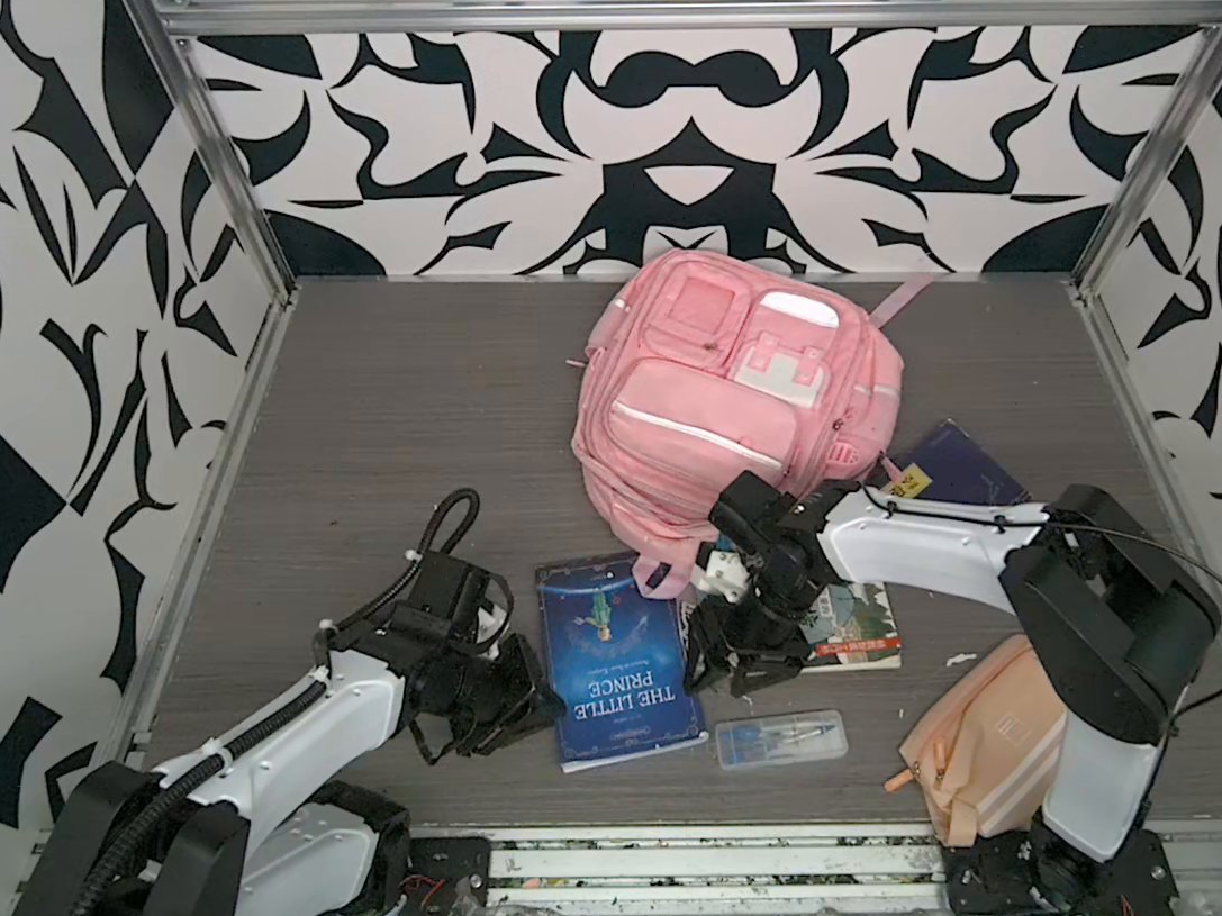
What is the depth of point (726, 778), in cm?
81.3
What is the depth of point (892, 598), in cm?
92.8
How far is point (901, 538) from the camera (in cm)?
60.6
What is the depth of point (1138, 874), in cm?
75.0
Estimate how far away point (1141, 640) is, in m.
0.497
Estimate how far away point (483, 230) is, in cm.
123.4
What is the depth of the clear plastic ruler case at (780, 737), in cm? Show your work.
True size ≈ 13.1 cm
Endpoints: (715, 746), (846, 728)
Size in pixels = √((846 - 715)² + (746 - 728)²) = 132 px
Focal length ≈ 850 px
Distance = focal length · true size / size in pixels = 850 · 13.1 / 132 = 84.4 cm
